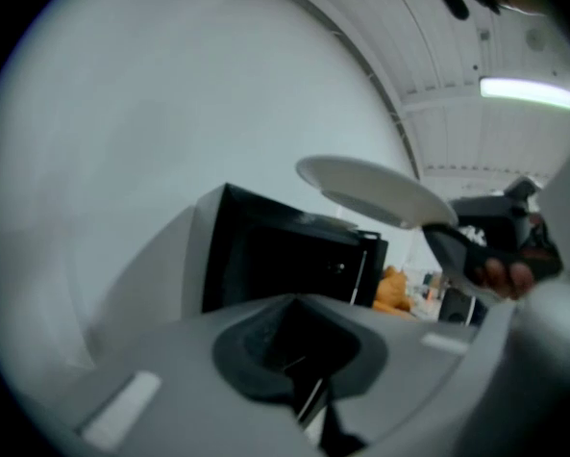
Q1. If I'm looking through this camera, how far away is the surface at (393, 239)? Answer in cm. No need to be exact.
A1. Approx. 157 centimeters

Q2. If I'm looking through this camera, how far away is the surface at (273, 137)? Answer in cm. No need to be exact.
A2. Approx. 52 centimeters

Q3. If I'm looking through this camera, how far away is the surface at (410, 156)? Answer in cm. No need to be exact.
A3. Approx. 187 centimeters

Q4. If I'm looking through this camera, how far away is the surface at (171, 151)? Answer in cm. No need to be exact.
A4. Approx. 34 centimeters

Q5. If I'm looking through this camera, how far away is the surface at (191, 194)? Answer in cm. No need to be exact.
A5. Approx. 40 centimeters

